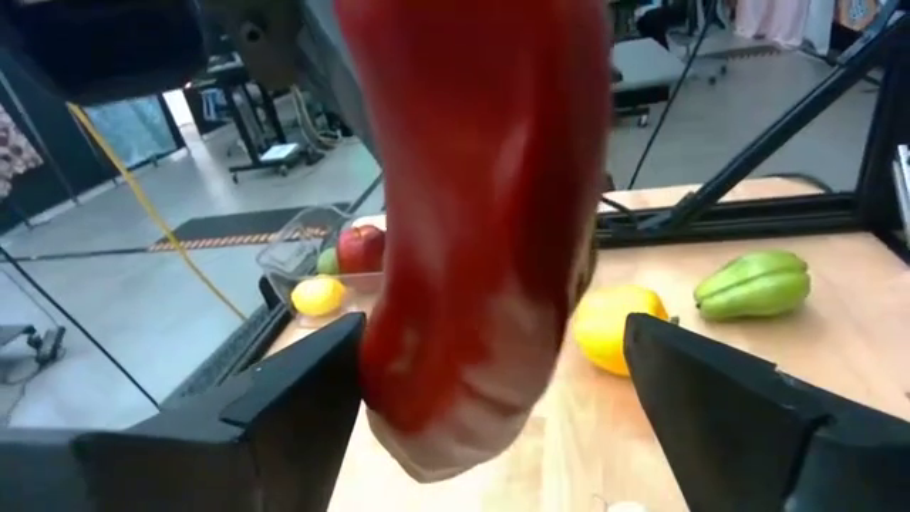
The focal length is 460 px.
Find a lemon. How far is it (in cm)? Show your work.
Location: (317, 296)
Edges: (310, 277), (327, 313)
Span in pixels = sqrt((327 - 310)^2 + (313 - 277)^2) = 40 px
True span ≈ 5.0 cm
Distance = focal length * true span / span in pixels = 460 * 5.0 / 40 = 57.5 cm
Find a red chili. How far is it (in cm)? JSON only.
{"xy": [485, 71], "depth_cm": 5.6}
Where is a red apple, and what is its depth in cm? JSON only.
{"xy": [361, 241], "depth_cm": 60.7}
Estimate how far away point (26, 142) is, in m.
4.175
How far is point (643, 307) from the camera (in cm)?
41.0
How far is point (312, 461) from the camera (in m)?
0.076
